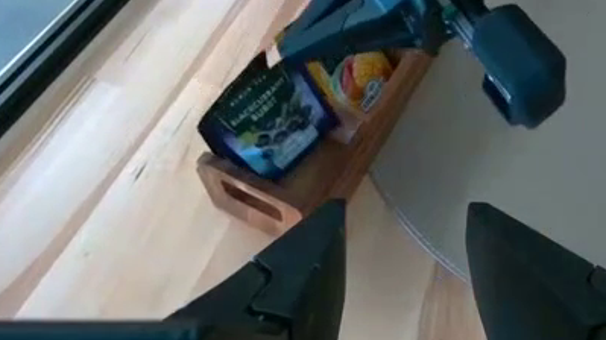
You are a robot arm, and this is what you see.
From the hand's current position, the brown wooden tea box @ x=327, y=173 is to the left.
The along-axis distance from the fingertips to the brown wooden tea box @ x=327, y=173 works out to 17.9cm.
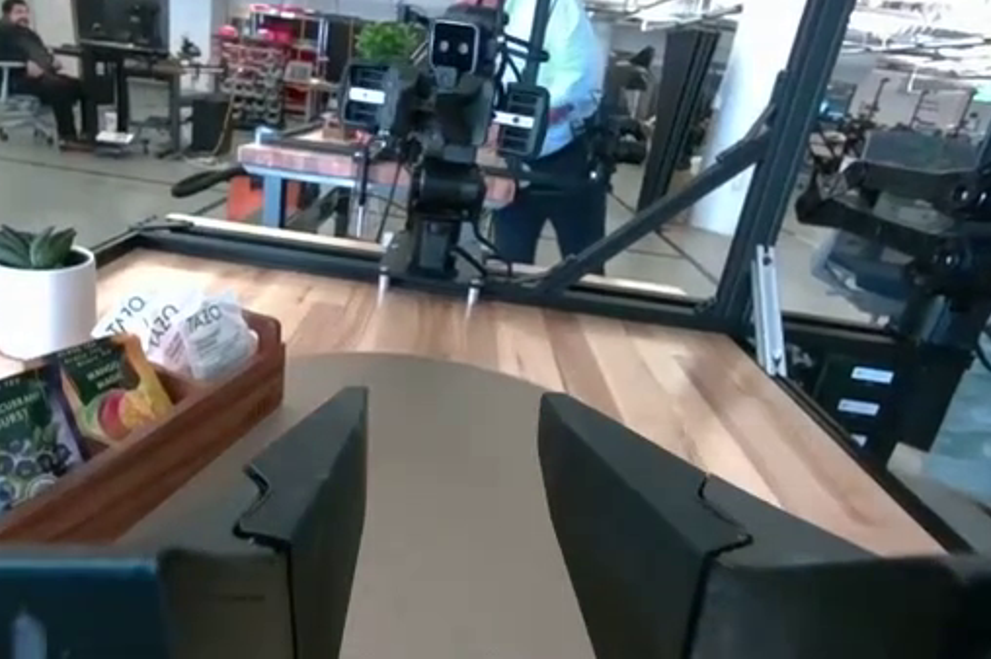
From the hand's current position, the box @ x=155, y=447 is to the left.
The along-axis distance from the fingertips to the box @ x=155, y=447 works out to 19.6cm.
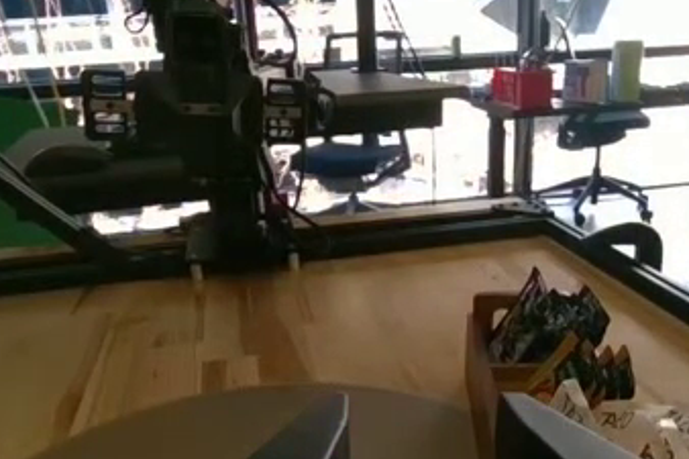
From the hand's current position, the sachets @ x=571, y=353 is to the right.
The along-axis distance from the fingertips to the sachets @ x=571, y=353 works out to 24.3cm.
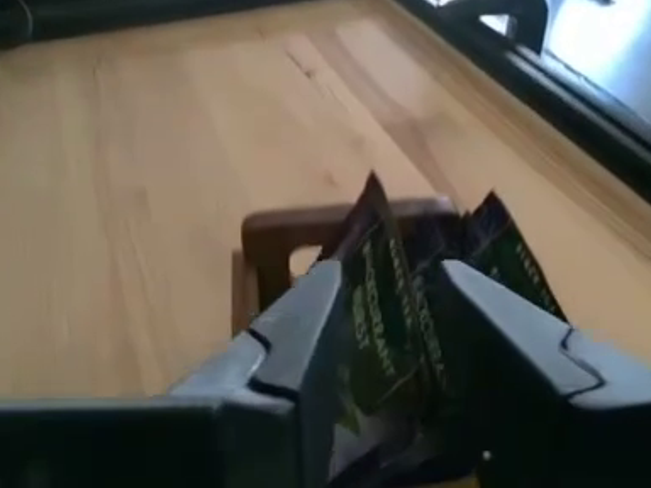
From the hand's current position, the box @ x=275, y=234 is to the left.
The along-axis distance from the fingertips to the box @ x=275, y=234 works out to 5.6cm.
